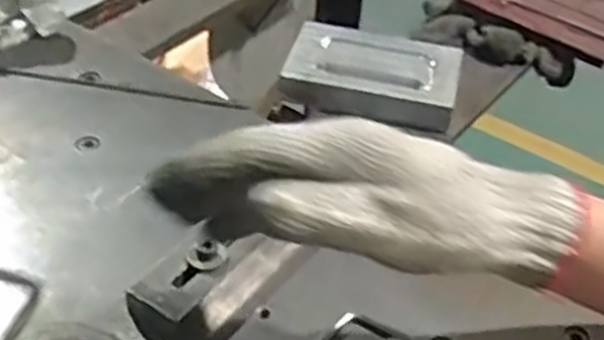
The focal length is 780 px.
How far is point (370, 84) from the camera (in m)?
0.644
